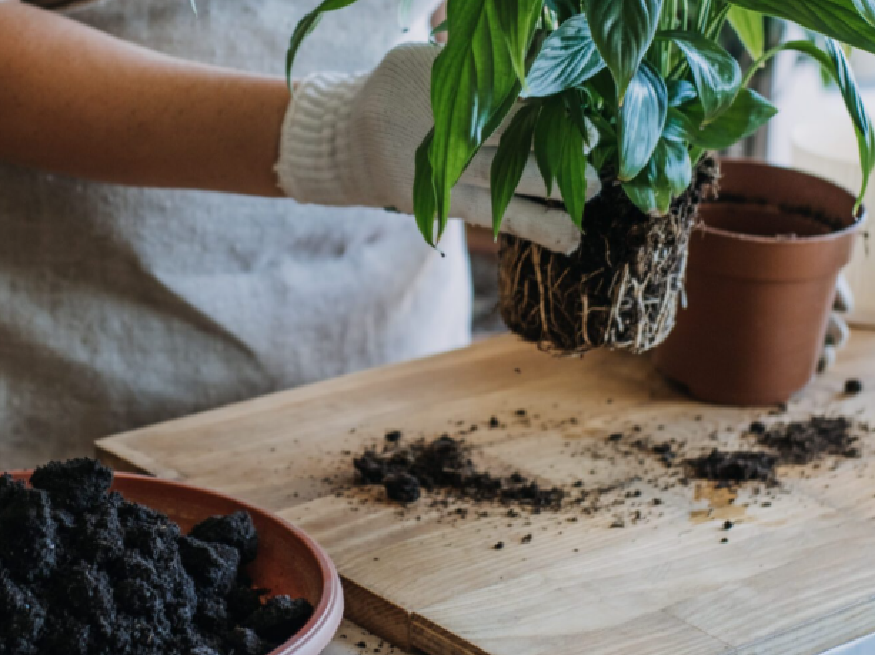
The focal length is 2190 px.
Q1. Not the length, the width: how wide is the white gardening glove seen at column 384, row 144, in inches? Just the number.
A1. 3.5

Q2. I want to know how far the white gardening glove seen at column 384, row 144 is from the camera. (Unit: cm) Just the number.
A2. 114.5

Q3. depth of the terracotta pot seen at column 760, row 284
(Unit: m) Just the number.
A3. 1.223

